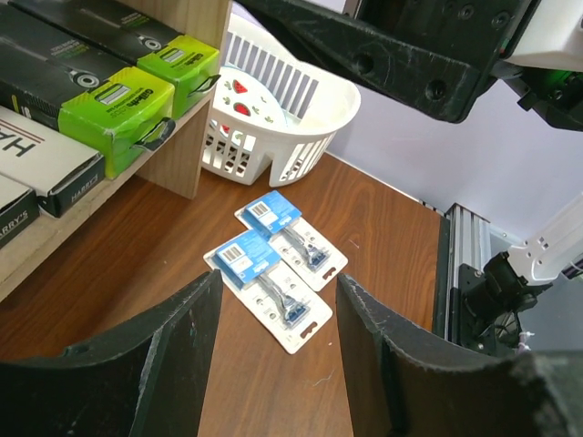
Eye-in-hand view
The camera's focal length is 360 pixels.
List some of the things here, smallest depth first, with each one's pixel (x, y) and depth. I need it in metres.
white and black box: [18, 208]; 0.239 m
wooden shelf: [23, 255]; 0.247 m
white and black box: [61, 170]; 0.261 m
black and green box: [51, 77]; 0.294 m
black and green box: [192, 66]; 0.379 m
blue razor blister pack: [256, 274]; 0.532 m
blue razor blister pack: [313, 258]; 0.610 m
white plastic basket: [317, 104]; 0.770 m

